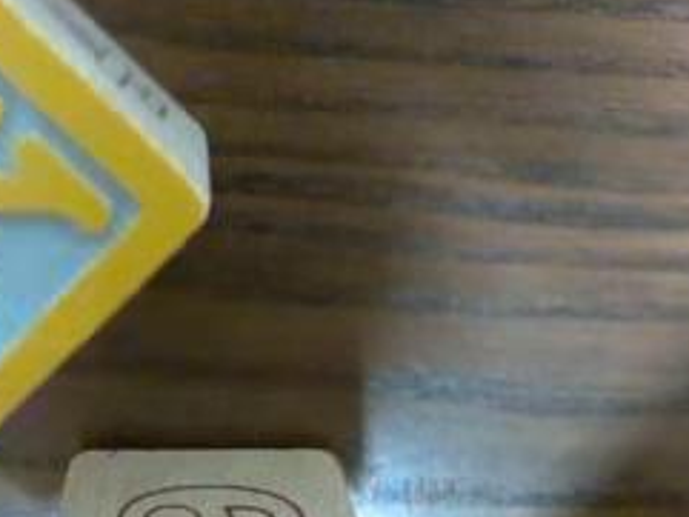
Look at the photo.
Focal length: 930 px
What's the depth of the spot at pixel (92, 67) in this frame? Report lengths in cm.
6.6 cm
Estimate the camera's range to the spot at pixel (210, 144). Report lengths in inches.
3.7 in
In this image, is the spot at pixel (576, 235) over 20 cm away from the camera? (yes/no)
no
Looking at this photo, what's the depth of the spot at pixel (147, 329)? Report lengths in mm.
100 mm
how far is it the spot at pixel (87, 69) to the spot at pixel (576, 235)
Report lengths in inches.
2.4 in
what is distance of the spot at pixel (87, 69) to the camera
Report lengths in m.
0.063 m
